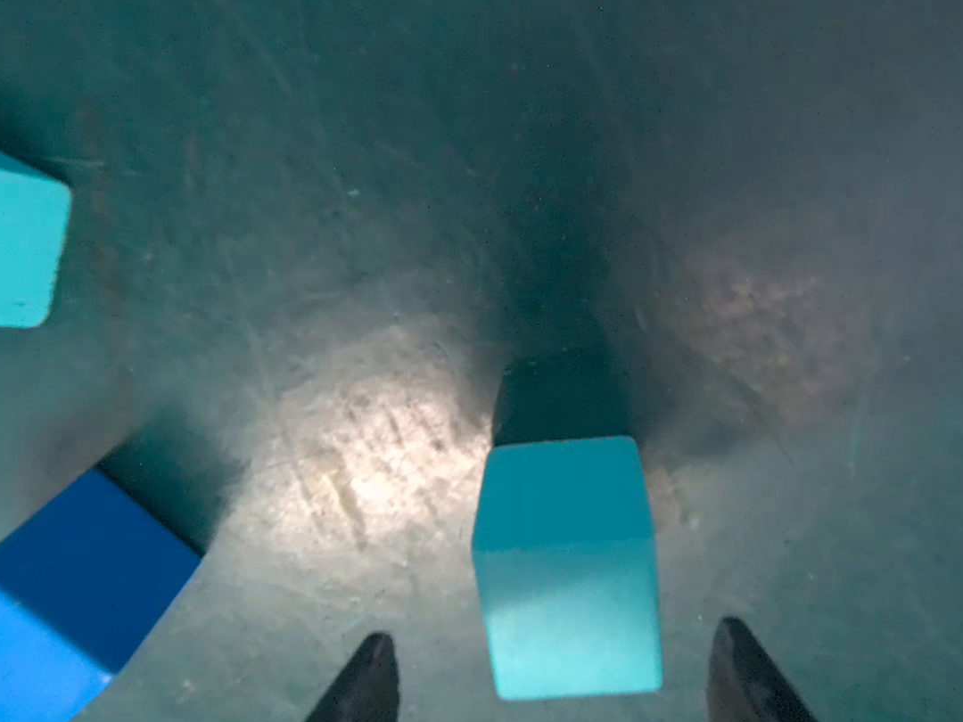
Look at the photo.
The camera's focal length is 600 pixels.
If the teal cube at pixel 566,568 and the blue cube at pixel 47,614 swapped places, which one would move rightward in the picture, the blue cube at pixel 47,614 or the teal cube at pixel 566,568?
the blue cube
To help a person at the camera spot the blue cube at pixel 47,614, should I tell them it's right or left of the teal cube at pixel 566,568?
left
